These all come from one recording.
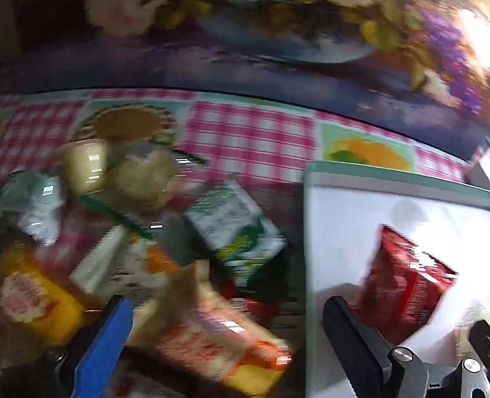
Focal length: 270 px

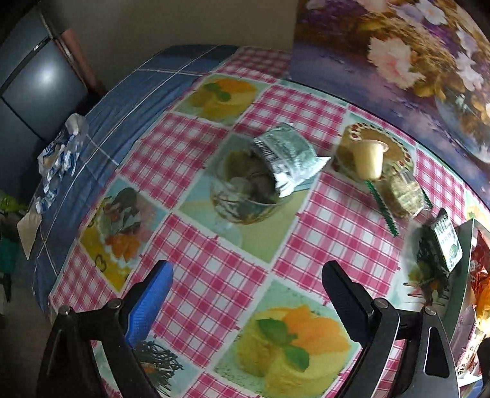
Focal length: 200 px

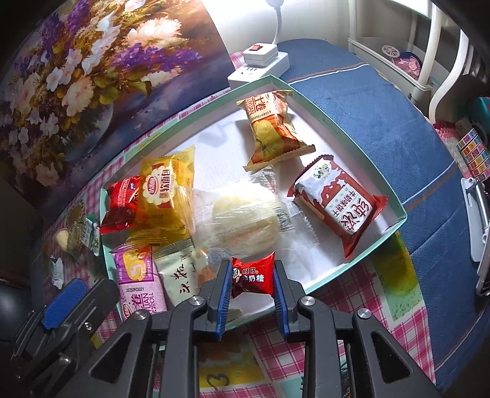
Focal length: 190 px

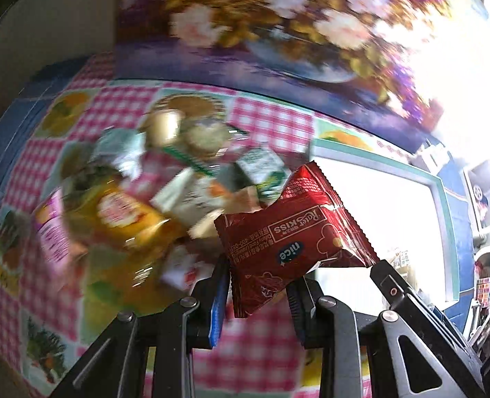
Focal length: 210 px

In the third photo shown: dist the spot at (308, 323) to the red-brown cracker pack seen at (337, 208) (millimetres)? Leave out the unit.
95
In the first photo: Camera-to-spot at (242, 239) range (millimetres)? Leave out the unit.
174
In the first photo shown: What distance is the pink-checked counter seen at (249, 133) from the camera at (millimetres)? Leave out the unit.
246
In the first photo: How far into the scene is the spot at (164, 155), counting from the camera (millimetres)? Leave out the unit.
203
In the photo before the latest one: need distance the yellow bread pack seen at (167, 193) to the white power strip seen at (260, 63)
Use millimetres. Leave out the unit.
218
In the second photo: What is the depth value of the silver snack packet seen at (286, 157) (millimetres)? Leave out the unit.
185
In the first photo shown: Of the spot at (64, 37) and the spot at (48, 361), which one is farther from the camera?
spot at (64, 37)
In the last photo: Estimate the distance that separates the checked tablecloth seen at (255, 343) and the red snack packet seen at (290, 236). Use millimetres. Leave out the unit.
151
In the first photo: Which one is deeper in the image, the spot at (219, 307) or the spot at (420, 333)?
spot at (420, 333)
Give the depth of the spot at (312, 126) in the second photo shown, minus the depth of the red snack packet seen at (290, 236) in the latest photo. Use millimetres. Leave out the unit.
143
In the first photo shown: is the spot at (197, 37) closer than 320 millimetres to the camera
Yes
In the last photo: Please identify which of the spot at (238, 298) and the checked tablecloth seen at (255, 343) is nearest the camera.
spot at (238, 298)
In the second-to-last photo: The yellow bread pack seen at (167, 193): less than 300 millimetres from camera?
Yes
